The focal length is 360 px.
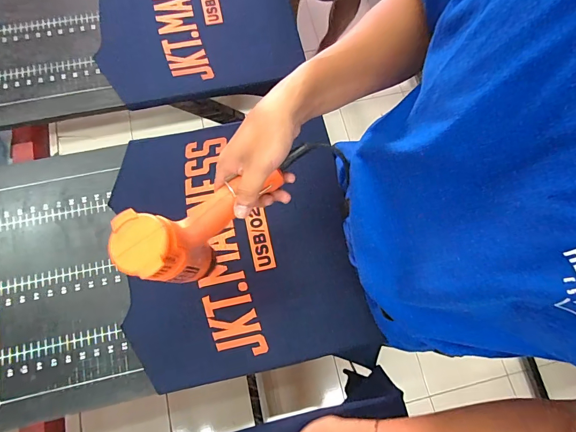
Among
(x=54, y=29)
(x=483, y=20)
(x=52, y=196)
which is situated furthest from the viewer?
(x=54, y=29)

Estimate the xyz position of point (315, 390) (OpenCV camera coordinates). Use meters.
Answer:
(0.098, 0.642, 1.333)

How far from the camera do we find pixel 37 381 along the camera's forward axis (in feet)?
1.67

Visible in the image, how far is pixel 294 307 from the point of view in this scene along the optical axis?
55.0 centimetres

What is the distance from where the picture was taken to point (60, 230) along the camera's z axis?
1.855ft

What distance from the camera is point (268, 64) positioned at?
0.69m

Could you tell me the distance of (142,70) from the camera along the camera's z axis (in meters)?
0.65

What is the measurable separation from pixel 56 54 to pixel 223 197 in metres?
0.55

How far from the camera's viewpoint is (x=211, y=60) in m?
0.67

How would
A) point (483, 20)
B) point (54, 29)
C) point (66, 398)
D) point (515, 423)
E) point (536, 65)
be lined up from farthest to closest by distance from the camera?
point (54, 29) → point (66, 398) → point (515, 423) → point (483, 20) → point (536, 65)

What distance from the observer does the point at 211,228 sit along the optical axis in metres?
0.39

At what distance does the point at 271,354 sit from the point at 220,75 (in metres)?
0.50

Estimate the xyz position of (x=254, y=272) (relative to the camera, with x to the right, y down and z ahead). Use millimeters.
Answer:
(-54, 89, 565)

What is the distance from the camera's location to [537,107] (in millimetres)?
221

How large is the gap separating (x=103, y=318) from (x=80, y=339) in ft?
0.14

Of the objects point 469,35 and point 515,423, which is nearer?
point 469,35

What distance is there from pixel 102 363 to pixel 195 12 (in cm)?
65.2

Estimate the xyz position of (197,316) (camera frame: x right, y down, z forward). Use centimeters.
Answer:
(-13.8, 15.1, 54.1)

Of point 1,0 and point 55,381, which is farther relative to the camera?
point 1,0

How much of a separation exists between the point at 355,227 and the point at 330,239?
0.302ft

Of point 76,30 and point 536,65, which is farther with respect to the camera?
point 76,30

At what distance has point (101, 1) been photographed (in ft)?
2.27

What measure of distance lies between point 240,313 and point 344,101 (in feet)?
1.12
